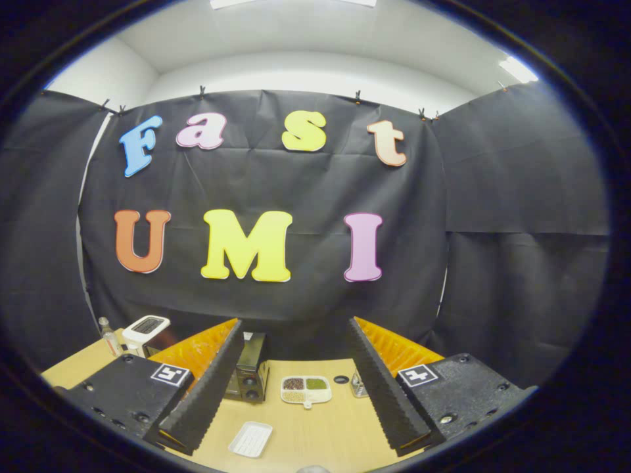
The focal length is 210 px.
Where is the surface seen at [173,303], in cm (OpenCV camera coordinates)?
(-56.2, 30.6, 66.2)

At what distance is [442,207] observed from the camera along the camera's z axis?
0.820 m

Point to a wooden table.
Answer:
(326, 427)

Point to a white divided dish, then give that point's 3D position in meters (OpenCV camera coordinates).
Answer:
(306, 389), at (-0.014, 0.544, 0.487)

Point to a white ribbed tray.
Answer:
(250, 439)

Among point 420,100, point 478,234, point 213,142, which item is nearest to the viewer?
point 478,234

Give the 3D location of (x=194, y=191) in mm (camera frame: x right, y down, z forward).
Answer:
(-478, -210, 725)

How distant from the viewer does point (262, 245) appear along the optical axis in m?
0.764

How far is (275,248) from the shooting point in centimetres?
77.0

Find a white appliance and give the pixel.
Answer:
(147,328)

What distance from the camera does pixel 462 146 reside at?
69.5 centimetres

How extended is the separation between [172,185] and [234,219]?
33.4 cm

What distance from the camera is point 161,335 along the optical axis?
1.424 feet

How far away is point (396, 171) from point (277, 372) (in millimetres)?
1023

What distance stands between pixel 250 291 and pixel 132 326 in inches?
19.84

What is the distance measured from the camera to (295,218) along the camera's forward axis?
789 mm

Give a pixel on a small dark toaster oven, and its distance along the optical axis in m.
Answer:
(252, 368), 0.385 m

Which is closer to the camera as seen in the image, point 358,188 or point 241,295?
point 241,295

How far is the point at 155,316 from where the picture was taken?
0.588 metres

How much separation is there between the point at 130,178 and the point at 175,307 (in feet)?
2.303

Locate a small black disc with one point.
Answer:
(340,379)

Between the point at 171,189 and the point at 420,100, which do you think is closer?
the point at 171,189

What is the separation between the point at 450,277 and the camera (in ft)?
2.504
